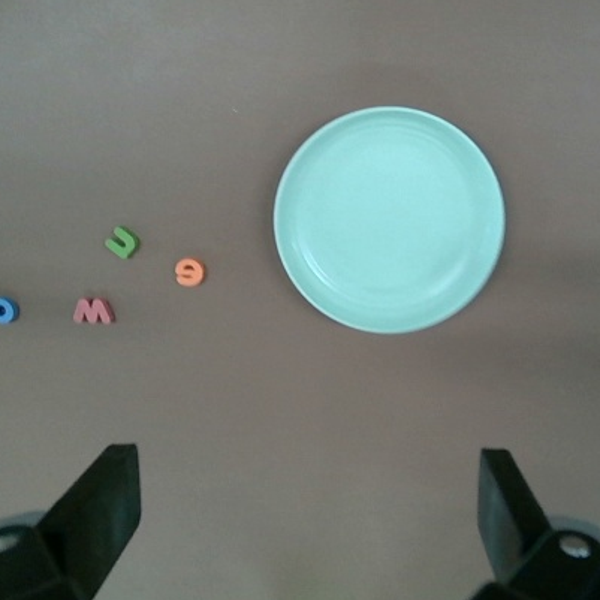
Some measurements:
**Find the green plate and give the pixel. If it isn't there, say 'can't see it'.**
(391,219)

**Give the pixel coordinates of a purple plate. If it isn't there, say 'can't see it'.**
can't see it

